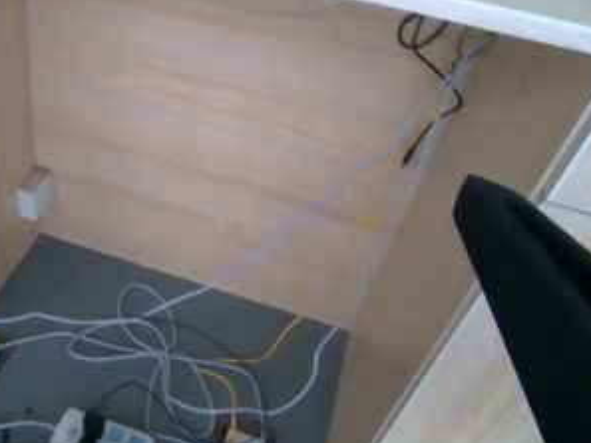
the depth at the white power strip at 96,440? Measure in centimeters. 113.6cm
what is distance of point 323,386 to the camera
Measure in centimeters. 134.5cm
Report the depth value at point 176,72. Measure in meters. 1.117m
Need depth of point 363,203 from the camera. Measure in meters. 1.232m
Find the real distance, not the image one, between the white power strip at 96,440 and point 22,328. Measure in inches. 11.7in
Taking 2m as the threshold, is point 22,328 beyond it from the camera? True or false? false
